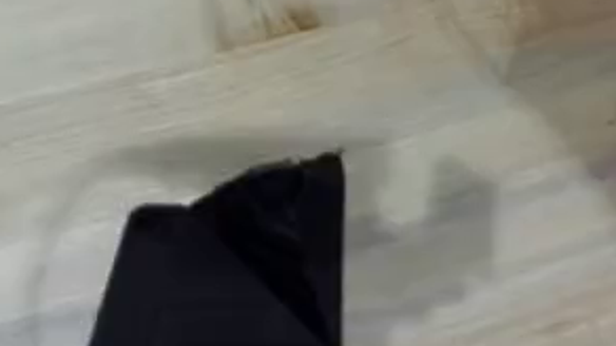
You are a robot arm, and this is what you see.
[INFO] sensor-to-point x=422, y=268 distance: 54 centimetres
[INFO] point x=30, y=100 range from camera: 52 centimetres
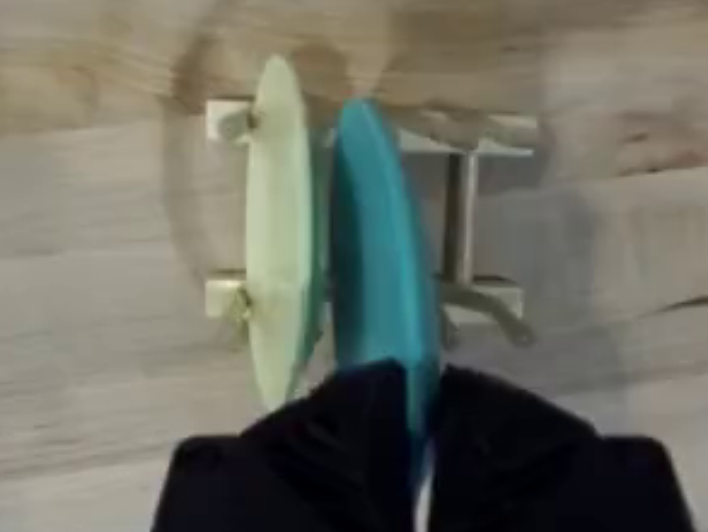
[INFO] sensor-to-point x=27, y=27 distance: 34 centimetres
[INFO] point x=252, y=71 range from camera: 35 centimetres
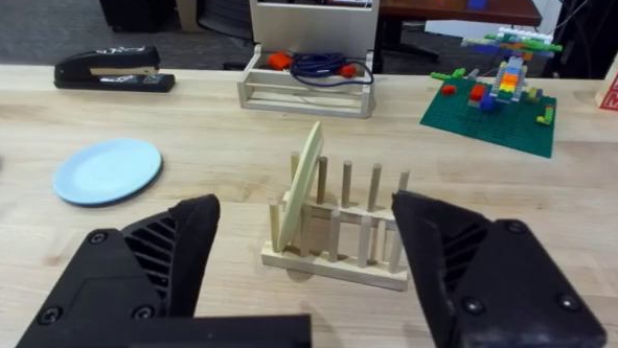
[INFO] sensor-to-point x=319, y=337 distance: 29 centimetres
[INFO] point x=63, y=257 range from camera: 35 centimetres
